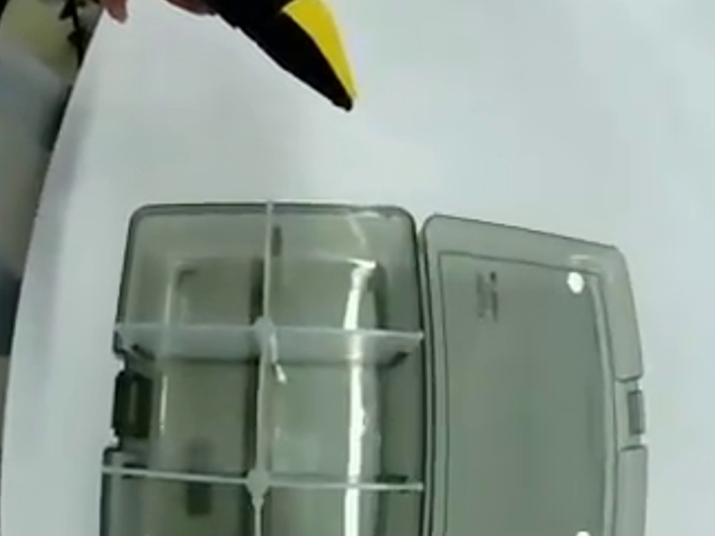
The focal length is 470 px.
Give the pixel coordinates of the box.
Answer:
[142,490]

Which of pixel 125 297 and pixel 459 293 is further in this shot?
pixel 459 293

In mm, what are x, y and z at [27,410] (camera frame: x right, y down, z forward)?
(-158, 64, 177)

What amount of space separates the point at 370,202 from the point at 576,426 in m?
0.15

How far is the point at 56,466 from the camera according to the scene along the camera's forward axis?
0.17 metres

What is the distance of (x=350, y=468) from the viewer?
0.619ft

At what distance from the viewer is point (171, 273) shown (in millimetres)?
213

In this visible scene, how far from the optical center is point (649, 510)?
0.654 ft

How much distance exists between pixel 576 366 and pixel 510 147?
5.43 inches

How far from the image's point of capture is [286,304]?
21.4cm

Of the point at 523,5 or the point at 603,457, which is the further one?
the point at 523,5

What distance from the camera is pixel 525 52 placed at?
31.7cm

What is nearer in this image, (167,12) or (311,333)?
(311,333)

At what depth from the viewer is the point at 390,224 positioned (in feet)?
0.62

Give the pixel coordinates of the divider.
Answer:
(257, 532)

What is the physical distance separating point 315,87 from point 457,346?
0.12 m

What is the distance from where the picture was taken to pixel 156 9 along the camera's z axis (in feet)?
0.97

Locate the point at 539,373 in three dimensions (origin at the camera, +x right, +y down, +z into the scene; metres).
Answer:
(0.081, 0.042, 0.192)

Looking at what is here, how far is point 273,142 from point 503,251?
13.3 cm
